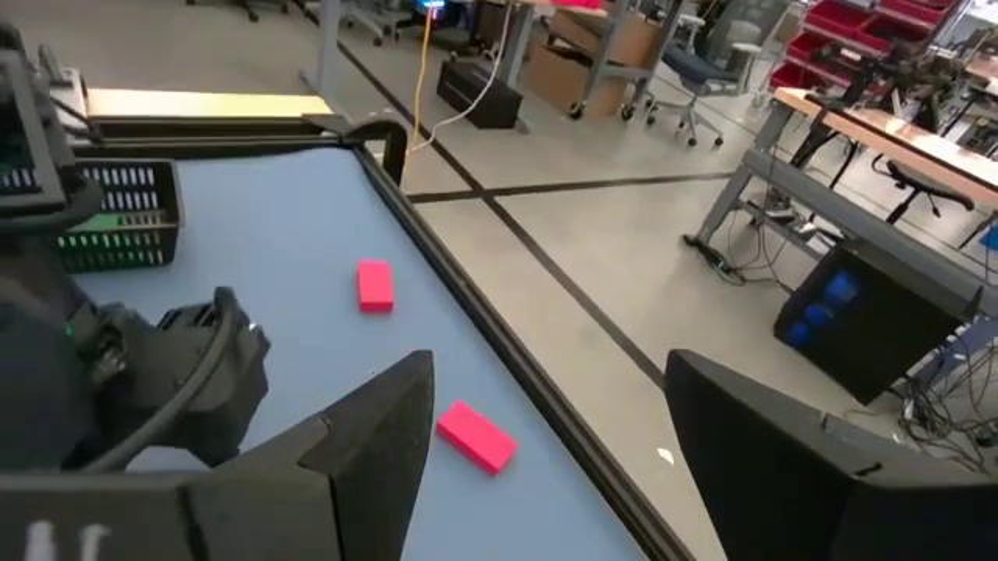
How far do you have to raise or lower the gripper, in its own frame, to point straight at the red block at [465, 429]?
18.3 centimeters down

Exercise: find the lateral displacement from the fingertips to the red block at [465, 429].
3.8 centimeters left

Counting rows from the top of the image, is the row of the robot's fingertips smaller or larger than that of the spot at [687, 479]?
smaller

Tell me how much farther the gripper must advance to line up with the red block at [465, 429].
22.4 centimeters

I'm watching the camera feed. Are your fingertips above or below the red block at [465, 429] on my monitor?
above

